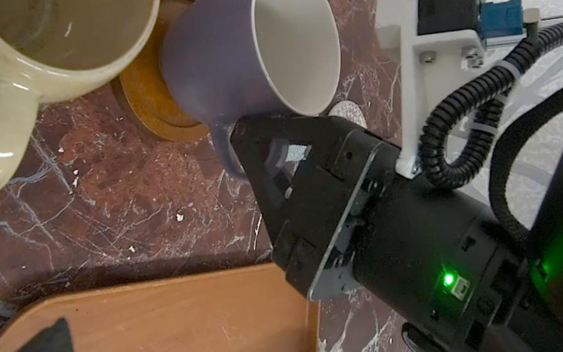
Looking through the camera, the lavender mug at <227, 52> is about 221mm away.
The depth of the spot at pixel <279, 152> is 241mm.
Between the spot at pixel <36, 186> and the spot at pixel <318, 176>, the one that lies farther from the camera is the spot at pixel <36, 186>.
The estimated depth of the spot at pixel <146, 292> from the camera is 303mm.
From the camera, the spot at pixel <22, 337> is more distant than the spot at pixel <389, 282> by 60mm.
The camera sees the spot at pixel <444, 164> at a depth of 173mm.
The estimated distance from the spot at pixel <318, 176> to the lavender mug at <227, 52> is 91mm.
The distance separating the spot at pixel <22, 337> and the spot at pixel <444, 164> is roughly 233mm.
